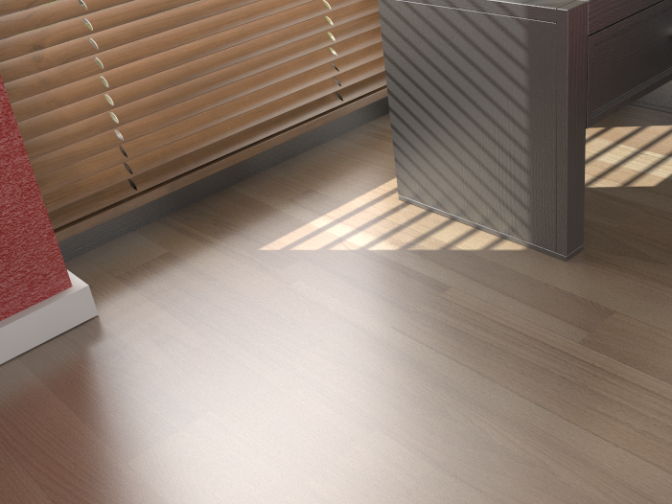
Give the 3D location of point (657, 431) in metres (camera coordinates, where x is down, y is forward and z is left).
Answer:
(0.22, 1.06, -0.40)

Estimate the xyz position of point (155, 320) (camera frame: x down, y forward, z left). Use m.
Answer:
(0.11, 1.43, 0.30)

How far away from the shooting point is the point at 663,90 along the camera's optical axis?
73.8 inches

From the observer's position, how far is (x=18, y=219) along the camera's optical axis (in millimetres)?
1340

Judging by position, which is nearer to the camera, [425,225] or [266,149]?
[425,225]

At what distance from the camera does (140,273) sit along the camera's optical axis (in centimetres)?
157

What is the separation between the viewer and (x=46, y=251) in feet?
4.55

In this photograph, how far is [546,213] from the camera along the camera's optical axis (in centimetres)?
140

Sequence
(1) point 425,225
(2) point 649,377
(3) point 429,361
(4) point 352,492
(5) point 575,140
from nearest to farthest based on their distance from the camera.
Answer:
(4) point 352,492
(2) point 649,377
(3) point 429,361
(5) point 575,140
(1) point 425,225

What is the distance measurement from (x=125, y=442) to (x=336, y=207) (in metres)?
0.70

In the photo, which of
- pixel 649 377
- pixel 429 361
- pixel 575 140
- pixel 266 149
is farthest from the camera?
pixel 266 149

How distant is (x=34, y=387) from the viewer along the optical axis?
1310 millimetres

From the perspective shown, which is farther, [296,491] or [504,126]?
[504,126]

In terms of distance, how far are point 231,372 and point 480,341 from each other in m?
0.38

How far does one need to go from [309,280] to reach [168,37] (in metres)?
0.55

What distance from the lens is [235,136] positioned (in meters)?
1.79

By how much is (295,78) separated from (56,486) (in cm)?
104

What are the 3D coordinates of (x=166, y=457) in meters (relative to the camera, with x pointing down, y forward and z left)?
(0.27, 1.14, 0.23)

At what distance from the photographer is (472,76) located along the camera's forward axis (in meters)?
1.40

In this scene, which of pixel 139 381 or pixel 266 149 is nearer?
pixel 139 381

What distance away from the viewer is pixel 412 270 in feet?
4.78

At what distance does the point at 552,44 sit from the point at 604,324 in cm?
42

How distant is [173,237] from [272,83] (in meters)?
0.39
